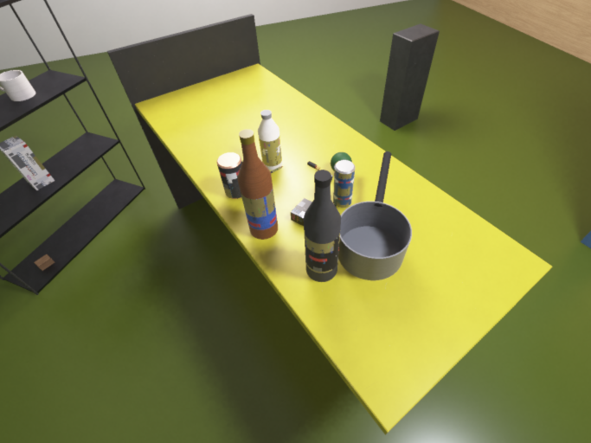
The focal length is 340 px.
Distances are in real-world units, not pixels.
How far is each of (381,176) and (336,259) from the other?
0.265 metres

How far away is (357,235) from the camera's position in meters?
0.878

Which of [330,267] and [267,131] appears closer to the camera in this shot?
[330,267]

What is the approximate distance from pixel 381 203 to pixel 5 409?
1.440 metres

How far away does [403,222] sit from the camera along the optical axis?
805 millimetres

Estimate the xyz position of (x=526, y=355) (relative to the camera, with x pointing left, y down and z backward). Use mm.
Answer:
(-863, 497, -1237)

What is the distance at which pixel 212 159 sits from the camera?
3.658 feet

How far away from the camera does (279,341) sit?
1333 mm

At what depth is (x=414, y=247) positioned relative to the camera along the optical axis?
0.849 metres

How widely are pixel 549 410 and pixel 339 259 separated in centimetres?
97.1

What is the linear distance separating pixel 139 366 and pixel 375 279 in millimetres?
1001

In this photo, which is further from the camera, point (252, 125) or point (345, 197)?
point (252, 125)

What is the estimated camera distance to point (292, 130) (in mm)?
1201

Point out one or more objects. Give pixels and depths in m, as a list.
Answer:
- bottle (256, 189): 0.757 m
- can (343, 183): 0.874 m

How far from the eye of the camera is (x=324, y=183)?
59.2 centimetres

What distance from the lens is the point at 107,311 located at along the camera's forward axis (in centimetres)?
146.0

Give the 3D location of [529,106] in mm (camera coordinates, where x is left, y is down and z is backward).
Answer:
(-1654, -808, -2287)

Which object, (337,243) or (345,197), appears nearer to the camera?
(337,243)
